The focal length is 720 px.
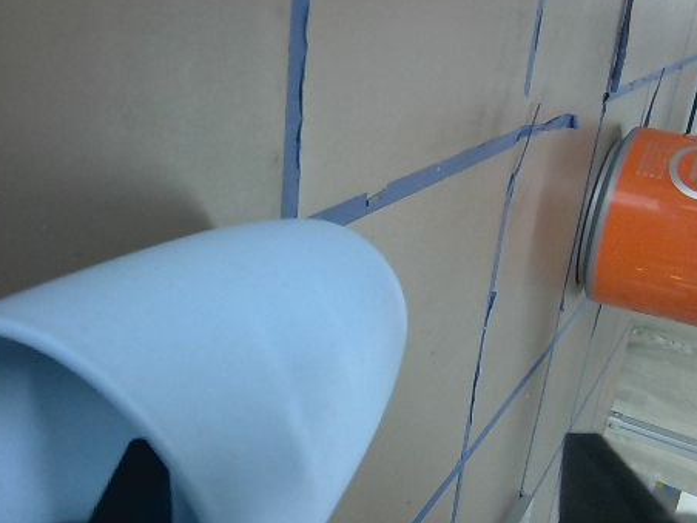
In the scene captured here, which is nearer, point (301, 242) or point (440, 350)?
point (301, 242)

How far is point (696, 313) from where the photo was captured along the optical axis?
68.8 cm

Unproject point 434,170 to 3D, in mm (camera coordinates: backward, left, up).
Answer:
(-336, -39, 42)

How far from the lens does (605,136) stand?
2.213ft

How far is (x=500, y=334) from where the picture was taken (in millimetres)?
524

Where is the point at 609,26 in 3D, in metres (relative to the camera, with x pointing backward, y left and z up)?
(-0.568, -0.201, 0.180)

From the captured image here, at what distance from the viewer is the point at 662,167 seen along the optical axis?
672 millimetres

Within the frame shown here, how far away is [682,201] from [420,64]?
0.448 meters

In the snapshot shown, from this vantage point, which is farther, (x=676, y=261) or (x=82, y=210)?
(x=676, y=261)

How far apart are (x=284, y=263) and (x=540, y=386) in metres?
0.624

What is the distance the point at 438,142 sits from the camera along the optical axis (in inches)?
13.11

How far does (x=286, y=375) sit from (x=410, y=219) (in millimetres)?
214

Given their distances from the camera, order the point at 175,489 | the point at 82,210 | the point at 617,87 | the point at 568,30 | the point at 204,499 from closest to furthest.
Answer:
1. the point at 204,499
2. the point at 175,489
3. the point at 82,210
4. the point at 568,30
5. the point at 617,87

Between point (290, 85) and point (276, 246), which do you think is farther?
point (290, 85)

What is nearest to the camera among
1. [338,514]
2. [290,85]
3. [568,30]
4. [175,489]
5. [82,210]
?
[175,489]

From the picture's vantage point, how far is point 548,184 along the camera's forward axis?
20.87 inches

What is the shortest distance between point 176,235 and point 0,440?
6.9cm

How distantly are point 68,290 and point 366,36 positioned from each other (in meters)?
0.170

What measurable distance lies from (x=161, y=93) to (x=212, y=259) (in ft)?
0.204

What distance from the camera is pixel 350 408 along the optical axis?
0.135 meters

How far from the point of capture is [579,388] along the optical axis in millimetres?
953

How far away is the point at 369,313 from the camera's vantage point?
0.493 ft

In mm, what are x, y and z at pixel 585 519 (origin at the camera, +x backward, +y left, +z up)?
(-134, -44, -48)
